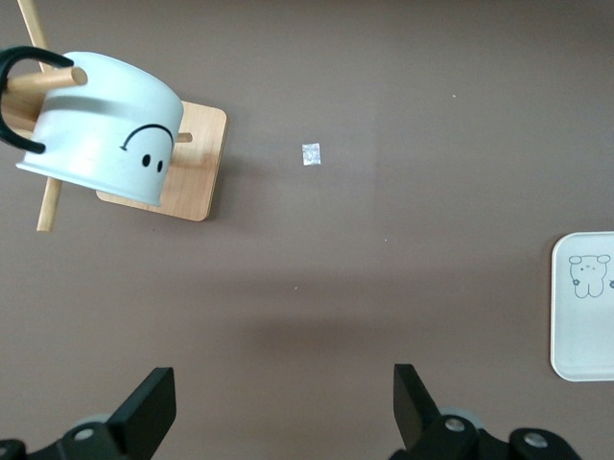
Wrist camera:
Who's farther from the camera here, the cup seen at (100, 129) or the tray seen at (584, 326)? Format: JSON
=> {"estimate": "tray"}
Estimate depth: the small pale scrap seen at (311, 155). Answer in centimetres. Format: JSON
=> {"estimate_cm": 52.4}
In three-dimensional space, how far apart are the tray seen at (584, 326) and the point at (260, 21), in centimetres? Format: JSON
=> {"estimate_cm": 63.8}
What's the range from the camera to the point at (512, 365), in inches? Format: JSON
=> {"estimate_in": 21.4}
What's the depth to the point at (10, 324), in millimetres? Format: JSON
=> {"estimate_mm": 543}
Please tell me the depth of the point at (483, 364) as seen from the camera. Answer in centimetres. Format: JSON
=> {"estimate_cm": 54.4}
